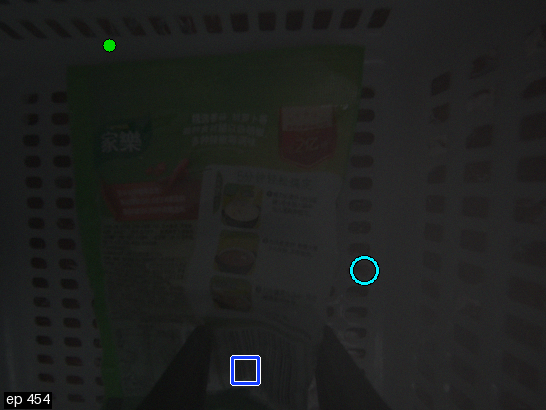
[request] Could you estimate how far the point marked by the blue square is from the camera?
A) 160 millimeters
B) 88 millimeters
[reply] B
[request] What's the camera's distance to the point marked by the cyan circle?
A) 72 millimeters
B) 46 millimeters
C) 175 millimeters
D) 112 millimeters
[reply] D
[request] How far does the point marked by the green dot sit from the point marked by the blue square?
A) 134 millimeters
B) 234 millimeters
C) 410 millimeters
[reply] A
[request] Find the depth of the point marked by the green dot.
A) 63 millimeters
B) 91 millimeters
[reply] B
